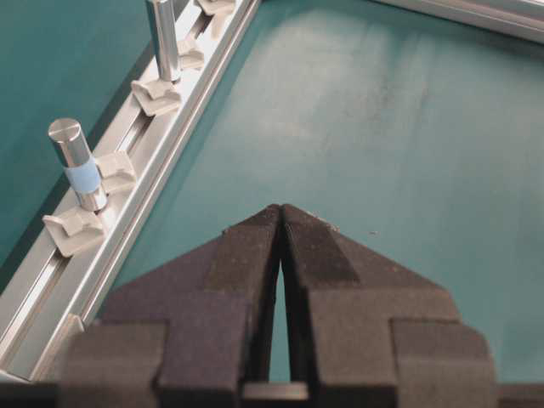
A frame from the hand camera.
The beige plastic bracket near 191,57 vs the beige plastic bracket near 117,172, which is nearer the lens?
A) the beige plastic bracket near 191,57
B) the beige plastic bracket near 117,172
B) the beige plastic bracket near 117,172

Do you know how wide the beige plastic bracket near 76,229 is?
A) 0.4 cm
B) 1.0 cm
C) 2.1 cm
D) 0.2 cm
C) 2.1 cm

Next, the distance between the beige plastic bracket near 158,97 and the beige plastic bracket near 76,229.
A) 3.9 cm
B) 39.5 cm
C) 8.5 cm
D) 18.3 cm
C) 8.5 cm

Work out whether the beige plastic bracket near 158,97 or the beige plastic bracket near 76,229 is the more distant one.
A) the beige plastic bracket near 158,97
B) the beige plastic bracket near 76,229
A) the beige plastic bracket near 158,97

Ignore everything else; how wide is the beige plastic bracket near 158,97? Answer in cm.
2.2 cm

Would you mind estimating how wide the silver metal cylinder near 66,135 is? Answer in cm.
1.2 cm

